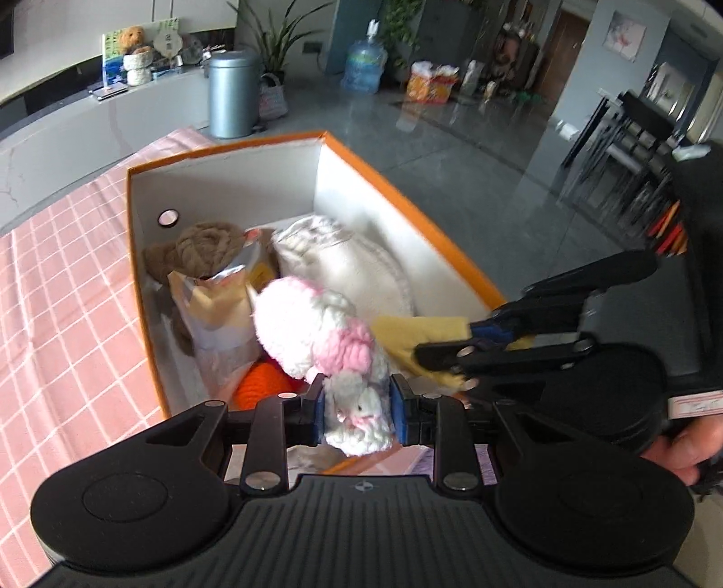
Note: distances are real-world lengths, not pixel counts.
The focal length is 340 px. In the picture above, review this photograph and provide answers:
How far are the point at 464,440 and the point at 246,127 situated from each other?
163.3 cm

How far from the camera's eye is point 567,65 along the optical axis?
3173mm

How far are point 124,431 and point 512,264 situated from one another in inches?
47.58

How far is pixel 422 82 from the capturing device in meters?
2.057

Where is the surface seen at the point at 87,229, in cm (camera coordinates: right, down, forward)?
(-34.5, -9.2, 30.7)

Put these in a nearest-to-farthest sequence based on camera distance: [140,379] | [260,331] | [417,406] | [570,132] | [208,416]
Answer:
[208,416] → [417,406] → [260,331] → [140,379] → [570,132]

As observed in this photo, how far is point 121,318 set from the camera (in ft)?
0.820

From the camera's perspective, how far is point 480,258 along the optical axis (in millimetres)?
1112

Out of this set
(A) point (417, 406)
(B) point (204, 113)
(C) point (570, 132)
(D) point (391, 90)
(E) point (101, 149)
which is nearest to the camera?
(A) point (417, 406)

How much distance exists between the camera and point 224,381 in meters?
0.194

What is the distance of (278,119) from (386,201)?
61.53 inches

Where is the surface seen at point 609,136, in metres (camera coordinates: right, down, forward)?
(1.922, -1.303, 1.876)

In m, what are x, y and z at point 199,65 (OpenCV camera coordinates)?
(-0.782, -1.126, 1.160)

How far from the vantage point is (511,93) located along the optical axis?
3.397 meters

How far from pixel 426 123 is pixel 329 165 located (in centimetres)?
183.9

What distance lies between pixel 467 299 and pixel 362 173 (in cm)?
16.1

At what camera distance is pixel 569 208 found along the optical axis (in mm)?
1590

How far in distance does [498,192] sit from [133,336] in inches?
62.94

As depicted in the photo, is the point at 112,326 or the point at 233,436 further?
the point at 112,326

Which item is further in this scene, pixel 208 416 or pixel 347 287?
pixel 347 287

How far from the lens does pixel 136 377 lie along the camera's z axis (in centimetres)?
22.3

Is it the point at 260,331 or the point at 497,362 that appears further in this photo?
the point at 260,331

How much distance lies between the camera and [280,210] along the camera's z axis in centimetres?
37.3
